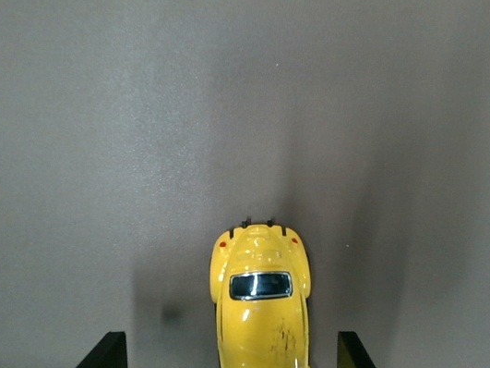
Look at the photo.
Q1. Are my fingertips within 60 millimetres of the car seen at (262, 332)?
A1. yes

